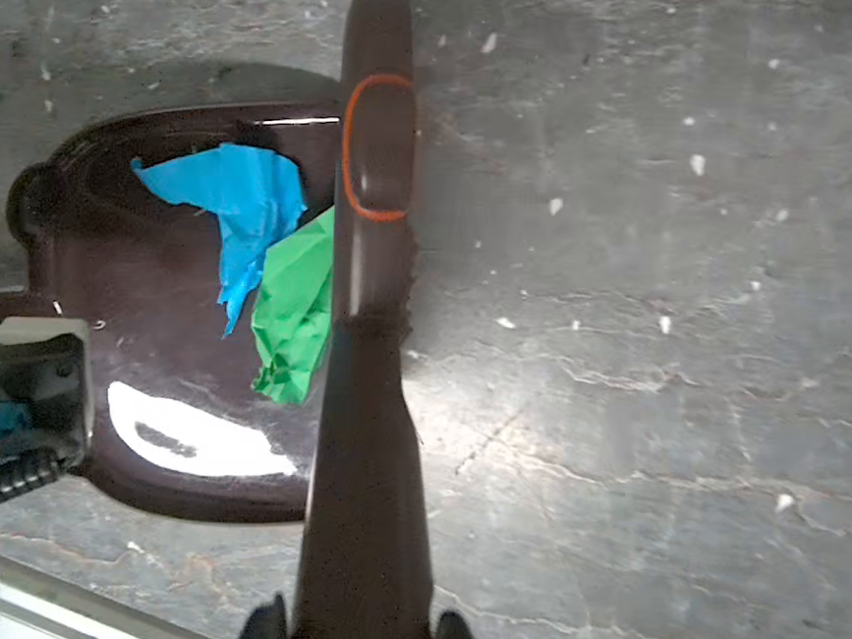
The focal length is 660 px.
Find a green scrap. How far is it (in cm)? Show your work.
Position in the image: (297, 318)
Opposite edges: (289, 404), (294, 233)
Apparent size = √((294 − 289)² + (404 − 233)²) = 171 px
Real size ≈ 6.7 cm
Distance = focal length × real size / apparent size = 660 × 6.7 / 171 = 25.9 cm
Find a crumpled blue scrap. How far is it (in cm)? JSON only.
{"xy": [246, 204], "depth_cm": 26.9}
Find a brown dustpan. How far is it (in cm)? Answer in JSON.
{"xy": [157, 275], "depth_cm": 28.8}
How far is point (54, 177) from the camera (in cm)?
28.3
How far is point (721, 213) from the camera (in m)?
0.24
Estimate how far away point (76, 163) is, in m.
0.28
